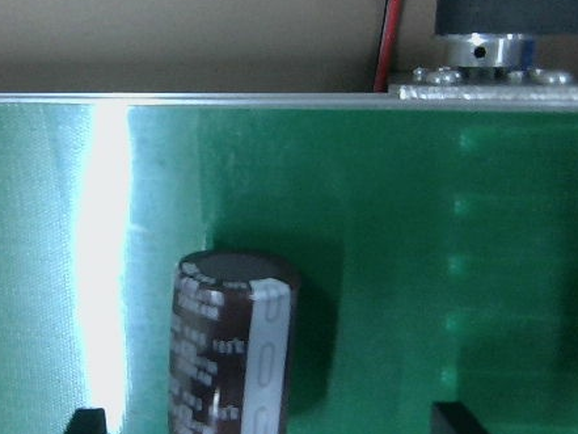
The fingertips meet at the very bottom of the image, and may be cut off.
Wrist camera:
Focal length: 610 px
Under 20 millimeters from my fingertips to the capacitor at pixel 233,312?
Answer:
No.
